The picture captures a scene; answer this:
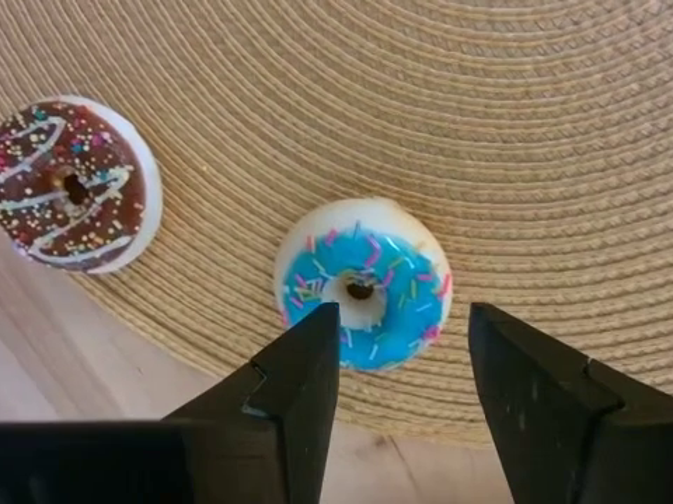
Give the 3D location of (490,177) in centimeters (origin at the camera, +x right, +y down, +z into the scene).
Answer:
(4.1, -2.0, 11.8)

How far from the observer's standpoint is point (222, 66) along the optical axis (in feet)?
0.406

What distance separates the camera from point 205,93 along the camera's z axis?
127 millimetres

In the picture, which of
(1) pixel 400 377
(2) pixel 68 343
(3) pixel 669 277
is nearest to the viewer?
(3) pixel 669 277

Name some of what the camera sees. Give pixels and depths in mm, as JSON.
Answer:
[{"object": "chocolate donut", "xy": [72, 182], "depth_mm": 133}, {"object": "blue-iced donut", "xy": [362, 286], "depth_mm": 123}]

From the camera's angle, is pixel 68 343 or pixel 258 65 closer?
pixel 258 65

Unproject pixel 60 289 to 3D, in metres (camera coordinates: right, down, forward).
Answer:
(-0.093, 0.013, 0.161)

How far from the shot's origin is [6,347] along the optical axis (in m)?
0.174

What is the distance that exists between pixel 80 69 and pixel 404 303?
11.1 centimetres

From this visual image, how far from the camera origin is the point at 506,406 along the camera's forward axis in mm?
83

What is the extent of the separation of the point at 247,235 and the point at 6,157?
0.064 metres

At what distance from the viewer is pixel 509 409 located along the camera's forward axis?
0.082 metres

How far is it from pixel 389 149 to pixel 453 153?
1.7cm

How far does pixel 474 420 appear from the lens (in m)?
0.140

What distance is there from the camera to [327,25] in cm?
11.5

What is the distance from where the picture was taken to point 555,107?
110 mm

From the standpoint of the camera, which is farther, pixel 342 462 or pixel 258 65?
pixel 342 462
